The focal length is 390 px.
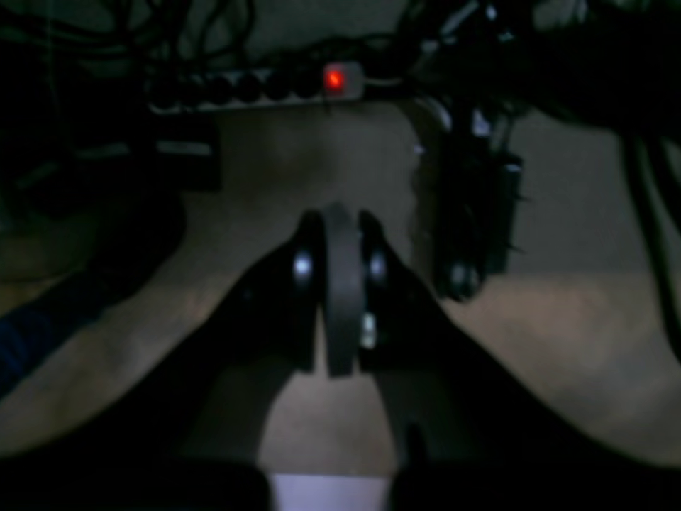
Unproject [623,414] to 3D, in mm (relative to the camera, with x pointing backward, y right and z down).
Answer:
(-531, 386, 218)

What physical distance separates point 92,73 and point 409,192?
33.8cm

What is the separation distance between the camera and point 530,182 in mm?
419

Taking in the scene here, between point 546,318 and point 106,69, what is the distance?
559 millimetres

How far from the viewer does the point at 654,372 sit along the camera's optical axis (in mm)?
502

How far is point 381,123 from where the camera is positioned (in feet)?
1.285

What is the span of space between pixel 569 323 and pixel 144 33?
56.5cm

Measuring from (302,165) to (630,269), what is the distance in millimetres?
396

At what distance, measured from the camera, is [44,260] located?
0.445 m

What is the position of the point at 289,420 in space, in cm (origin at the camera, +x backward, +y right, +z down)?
(-55.6, -7.4, 24.0)

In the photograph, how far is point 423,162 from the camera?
0.403m

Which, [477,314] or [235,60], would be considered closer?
[235,60]

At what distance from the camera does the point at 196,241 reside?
1.492ft

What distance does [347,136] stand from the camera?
399 millimetres

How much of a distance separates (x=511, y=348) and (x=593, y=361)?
0.106 m

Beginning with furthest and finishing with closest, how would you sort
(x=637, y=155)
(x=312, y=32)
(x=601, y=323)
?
(x=601, y=323) → (x=637, y=155) → (x=312, y=32)

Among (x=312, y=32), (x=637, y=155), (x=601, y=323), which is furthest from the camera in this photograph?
(x=601, y=323)

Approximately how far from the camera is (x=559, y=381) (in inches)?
20.38

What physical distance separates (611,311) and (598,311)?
0.015 metres

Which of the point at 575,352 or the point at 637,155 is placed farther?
the point at 575,352

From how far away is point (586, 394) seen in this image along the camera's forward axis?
0.523 meters

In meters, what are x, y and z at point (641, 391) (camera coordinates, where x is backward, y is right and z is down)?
(-0.515, 0.398, 0.180)
